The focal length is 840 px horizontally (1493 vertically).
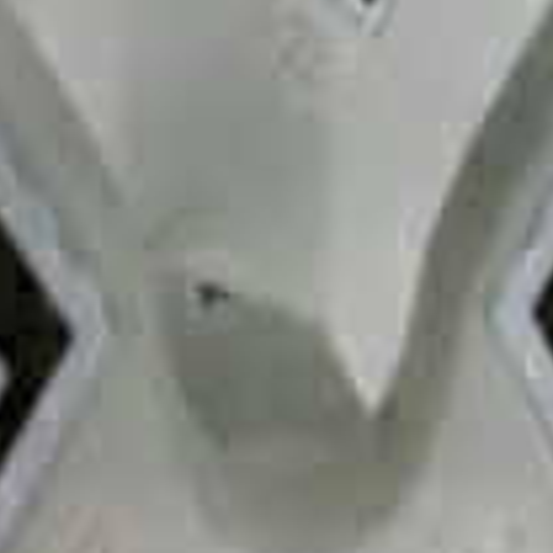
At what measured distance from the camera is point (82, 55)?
168 mm

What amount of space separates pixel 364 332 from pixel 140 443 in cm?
12.3

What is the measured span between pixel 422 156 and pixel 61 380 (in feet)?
0.427

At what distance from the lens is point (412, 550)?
0.067 meters

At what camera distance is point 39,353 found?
0.198ft

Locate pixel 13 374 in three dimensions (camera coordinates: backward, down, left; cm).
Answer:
(-6.0, 0.4, 1.9)

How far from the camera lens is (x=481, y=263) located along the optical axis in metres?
0.065

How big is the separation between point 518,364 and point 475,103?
0.121 meters

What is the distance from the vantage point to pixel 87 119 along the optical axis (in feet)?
0.555

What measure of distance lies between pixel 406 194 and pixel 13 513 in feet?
0.425

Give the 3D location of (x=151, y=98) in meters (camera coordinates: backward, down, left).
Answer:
(-0.171, -0.020, 0.025)

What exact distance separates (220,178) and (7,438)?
0.379 ft

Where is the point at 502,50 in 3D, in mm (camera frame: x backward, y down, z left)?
(-181, -26, -47)

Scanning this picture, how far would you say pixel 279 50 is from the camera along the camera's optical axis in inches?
6.86

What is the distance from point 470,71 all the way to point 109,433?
0.133 meters

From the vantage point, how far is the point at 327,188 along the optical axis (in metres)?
0.179

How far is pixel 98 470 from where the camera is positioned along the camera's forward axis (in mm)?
63

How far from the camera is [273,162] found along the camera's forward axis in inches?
6.94
